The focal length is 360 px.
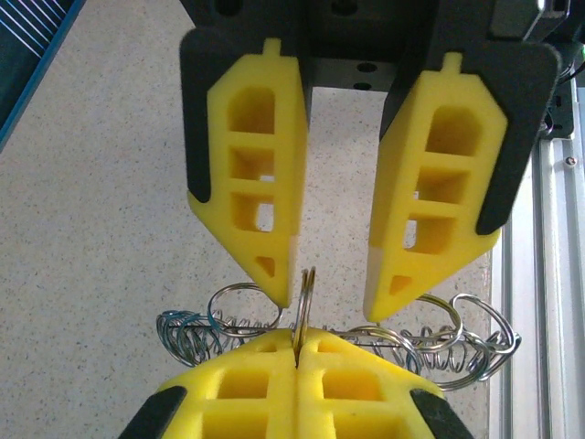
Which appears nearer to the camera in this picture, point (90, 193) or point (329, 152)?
point (329, 152)

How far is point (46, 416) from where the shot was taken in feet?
1.261

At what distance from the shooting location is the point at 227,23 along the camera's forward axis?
0.240ft

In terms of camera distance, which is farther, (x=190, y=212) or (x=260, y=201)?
(x=190, y=212)

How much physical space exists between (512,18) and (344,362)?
0.073m

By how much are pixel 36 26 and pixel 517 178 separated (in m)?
0.820

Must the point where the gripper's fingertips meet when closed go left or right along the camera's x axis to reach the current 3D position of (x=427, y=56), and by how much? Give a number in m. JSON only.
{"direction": "right", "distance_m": 0.025}

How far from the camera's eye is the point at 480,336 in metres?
0.335

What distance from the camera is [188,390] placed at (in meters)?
0.062

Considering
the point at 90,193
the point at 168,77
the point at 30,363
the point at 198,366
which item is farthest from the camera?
the point at 168,77

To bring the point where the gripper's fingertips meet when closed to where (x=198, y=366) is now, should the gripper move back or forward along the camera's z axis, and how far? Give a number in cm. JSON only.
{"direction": "back", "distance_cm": 2.2}

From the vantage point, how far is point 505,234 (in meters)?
0.366

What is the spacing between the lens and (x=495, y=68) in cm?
6.8

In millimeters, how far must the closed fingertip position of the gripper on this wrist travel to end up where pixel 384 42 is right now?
88

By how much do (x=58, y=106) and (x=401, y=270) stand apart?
662mm

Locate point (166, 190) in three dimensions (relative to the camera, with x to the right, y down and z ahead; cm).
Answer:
(-16.5, -3.7, 46.6)

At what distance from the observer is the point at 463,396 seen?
1.049 feet

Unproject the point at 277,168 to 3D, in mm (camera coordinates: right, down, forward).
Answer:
(-3, -11, 80)

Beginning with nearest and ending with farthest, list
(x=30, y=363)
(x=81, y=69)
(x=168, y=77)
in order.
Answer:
(x=30, y=363) → (x=168, y=77) → (x=81, y=69)

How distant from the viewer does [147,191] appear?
472mm

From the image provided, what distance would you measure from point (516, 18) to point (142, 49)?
25.21 inches

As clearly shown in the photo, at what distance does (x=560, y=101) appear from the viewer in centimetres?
39.9

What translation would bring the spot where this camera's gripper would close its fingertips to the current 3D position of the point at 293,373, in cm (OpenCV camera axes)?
(-0.1, -0.5, -2.5)

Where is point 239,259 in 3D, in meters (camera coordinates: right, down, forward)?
(-0.013, 0.010, 0.089)
